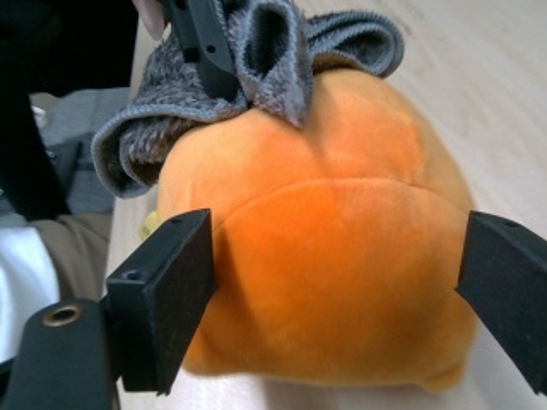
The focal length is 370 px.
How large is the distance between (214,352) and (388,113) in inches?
3.67

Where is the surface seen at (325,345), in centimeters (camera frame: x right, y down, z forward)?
(1.6, 4.3, 11.3)

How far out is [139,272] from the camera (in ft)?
0.21

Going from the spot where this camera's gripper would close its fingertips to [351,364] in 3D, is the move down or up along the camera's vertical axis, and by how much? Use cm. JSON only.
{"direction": "down", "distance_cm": 4.3}

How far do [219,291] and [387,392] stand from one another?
0.324ft

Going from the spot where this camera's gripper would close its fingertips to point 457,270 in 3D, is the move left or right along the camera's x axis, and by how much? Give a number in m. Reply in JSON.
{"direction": "right", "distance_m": 0.033}

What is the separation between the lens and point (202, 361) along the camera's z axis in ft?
0.32

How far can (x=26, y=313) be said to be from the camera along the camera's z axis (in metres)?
0.28

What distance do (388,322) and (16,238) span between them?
1.089 feet

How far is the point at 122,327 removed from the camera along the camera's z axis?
6.4cm

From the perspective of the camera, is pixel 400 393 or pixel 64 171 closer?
pixel 400 393

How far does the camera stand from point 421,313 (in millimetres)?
96

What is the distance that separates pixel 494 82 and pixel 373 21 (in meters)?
0.18

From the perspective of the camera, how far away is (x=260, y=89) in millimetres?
118

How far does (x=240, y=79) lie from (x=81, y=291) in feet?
0.85

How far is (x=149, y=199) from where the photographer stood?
24.7 cm

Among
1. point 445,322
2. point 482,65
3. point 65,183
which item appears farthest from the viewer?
point 65,183

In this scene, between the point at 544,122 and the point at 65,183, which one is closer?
the point at 544,122

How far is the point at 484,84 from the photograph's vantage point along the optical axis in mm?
275

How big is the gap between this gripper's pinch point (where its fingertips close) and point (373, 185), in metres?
0.02

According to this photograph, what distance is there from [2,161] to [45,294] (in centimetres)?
21.9

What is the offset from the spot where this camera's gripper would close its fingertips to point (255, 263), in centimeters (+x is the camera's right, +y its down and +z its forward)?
(-2.2, 0.9, -1.3)

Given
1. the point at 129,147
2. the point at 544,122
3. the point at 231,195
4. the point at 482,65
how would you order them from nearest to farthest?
1. the point at 231,195
2. the point at 129,147
3. the point at 544,122
4. the point at 482,65

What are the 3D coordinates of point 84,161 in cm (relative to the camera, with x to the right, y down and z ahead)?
(-66.3, -15.4, 135.7)

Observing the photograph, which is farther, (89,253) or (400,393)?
(89,253)

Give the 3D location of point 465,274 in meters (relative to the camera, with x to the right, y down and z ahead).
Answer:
(0.049, 0.018, 0.092)

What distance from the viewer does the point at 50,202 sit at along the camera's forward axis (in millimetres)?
495
